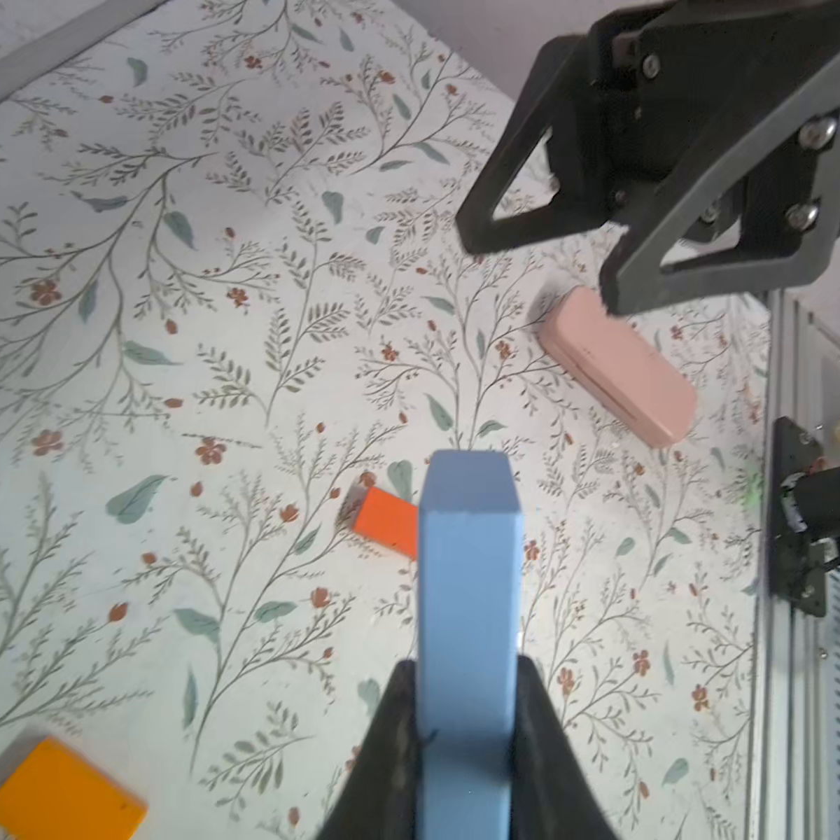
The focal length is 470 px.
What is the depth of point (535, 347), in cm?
43.7
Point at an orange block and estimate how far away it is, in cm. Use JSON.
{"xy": [57, 800], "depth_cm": 21.3}
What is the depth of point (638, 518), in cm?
42.1
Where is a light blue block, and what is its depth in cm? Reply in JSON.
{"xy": [463, 733], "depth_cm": 6.8}
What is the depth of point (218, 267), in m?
0.34
